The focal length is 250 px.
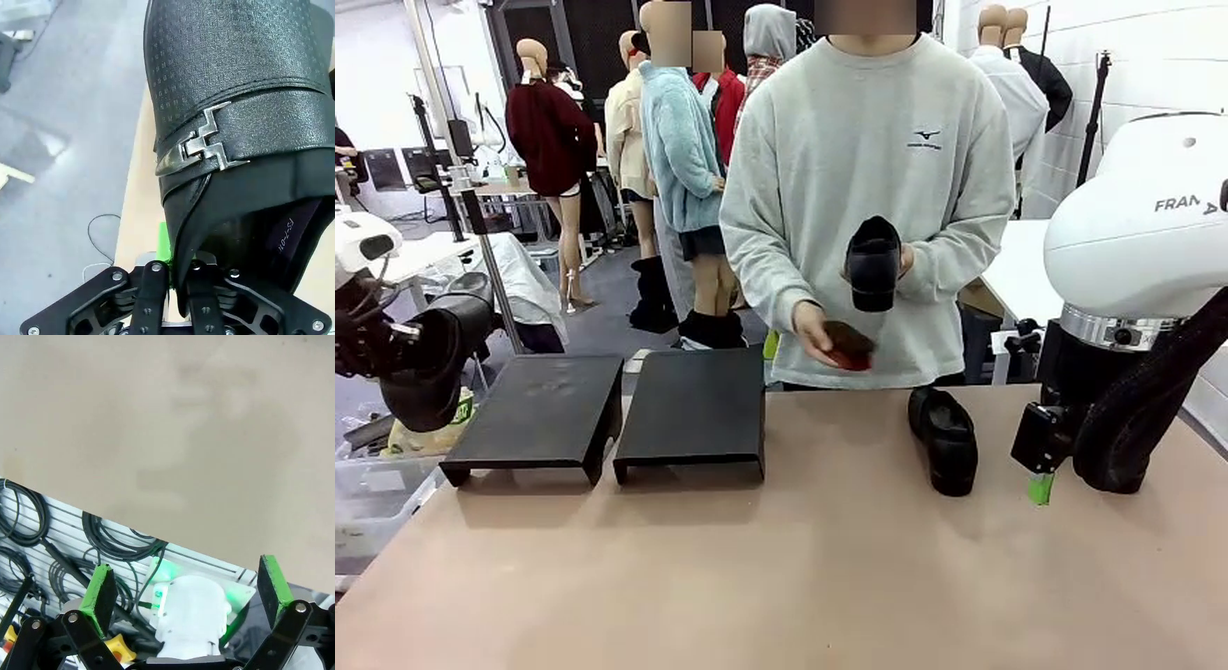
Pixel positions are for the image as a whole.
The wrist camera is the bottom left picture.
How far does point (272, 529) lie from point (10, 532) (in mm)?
571

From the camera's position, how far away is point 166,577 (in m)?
0.537

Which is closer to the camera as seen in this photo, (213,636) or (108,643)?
(213,636)

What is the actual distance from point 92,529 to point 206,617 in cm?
29.3

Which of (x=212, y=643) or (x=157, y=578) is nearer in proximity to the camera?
(x=212, y=643)

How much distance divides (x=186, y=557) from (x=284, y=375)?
0.391 m

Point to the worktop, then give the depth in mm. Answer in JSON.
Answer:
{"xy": [168, 418], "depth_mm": 263}

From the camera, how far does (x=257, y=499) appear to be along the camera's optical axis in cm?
28.6

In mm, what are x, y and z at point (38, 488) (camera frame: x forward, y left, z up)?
(327, 184, 20)

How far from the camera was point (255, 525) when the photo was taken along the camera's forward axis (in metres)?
0.302

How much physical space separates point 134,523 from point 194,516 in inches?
3.06

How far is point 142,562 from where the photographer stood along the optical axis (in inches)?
21.19

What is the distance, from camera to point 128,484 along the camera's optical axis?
304 millimetres

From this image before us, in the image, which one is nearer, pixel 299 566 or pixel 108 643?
pixel 299 566

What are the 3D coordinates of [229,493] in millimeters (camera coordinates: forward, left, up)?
(289, -72, 11)

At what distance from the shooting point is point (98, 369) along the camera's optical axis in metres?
0.248

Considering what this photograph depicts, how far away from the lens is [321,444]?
245 mm

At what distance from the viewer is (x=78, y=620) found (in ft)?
0.282
